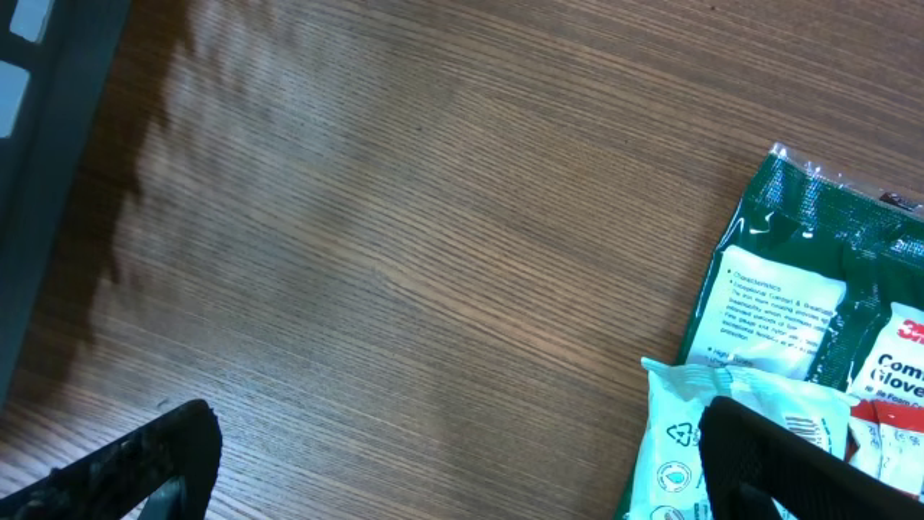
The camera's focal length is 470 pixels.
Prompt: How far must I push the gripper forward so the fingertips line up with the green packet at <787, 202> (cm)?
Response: 12 cm

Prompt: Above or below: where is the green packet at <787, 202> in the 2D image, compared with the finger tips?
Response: above

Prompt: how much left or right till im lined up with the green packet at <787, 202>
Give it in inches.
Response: right: 6 in

